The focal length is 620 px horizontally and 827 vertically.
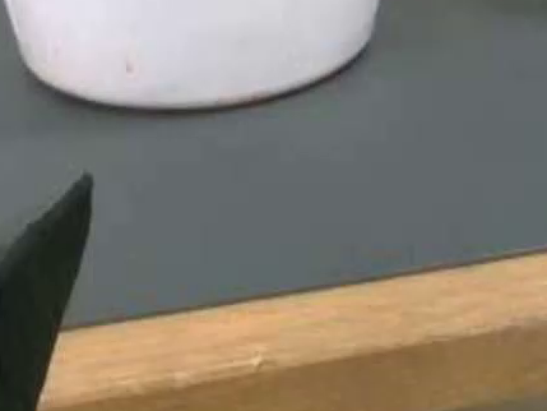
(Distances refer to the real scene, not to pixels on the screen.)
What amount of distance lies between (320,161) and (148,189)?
0.210 ft

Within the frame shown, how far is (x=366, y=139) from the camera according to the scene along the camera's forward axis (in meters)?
0.24

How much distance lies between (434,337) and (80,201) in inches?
3.92

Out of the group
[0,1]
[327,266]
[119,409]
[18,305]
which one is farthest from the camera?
[0,1]

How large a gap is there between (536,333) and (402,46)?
0.555ft

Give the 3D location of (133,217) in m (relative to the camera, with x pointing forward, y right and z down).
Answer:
(0.209, -0.047, 0.003)

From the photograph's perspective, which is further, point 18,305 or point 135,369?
point 135,369

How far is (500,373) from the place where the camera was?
0.18 metres

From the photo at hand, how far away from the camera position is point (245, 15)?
0.24m

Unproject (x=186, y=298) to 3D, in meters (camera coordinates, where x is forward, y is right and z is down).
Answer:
(0.180, -0.025, 0.020)

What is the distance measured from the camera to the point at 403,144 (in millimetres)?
243

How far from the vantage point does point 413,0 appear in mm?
376

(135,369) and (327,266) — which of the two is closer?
(135,369)

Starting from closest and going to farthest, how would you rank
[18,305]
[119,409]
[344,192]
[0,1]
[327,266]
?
[18,305]
[119,409]
[327,266]
[344,192]
[0,1]

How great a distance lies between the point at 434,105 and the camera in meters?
0.27

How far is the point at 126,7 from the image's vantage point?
9.33 inches

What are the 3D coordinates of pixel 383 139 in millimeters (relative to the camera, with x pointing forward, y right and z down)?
(245, 43, -19)

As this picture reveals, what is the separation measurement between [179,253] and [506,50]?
0.662 feet

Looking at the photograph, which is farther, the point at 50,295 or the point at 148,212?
the point at 148,212

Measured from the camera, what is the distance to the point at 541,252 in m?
0.19

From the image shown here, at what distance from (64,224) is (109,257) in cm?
8.2

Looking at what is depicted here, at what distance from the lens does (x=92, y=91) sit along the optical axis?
0.26 meters

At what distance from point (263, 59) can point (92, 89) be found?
2.89 inches
